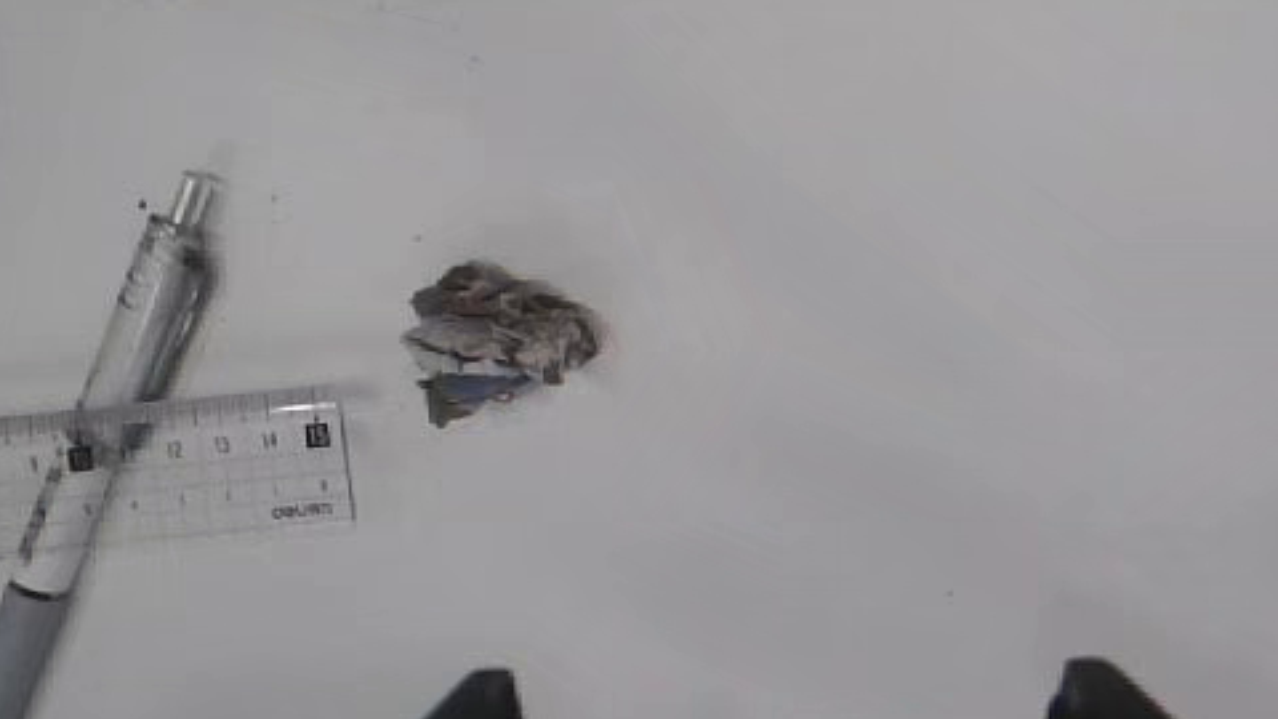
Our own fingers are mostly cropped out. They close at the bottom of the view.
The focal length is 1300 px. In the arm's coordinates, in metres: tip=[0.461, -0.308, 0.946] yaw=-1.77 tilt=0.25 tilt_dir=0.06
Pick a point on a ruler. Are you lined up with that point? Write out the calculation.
Ruler: at (230, 464)
Spot straight below the gripper: (809, 411)
Gap right in the picture: about -0.122 m
Gap up in the picture: about -0.010 m
Picture right, in the arm's axes = (cos(yaw), sin(yaw)) = (cos(-1.77), sin(-1.77)) = (-0.198, -0.980)
Picture up, in the arm's axes = (-sin(yaw), cos(yaw)) = (0.980, -0.198)
Move = gap right * picture right + gap up * picture up = -0.122 * (-0.198, -0.980) + (-0.010) * (0.980, -0.198) = (0.014, 0.122) m
Goal = tip + move = (0.461, -0.308) + (0.014, 0.122) = (0.475, -0.186) m
Distance to move = sqrt(0.014^2 + 0.122^2) = 0.123 m
Lined up (within 0.02 m)? 0.123 >= 0.02, so no
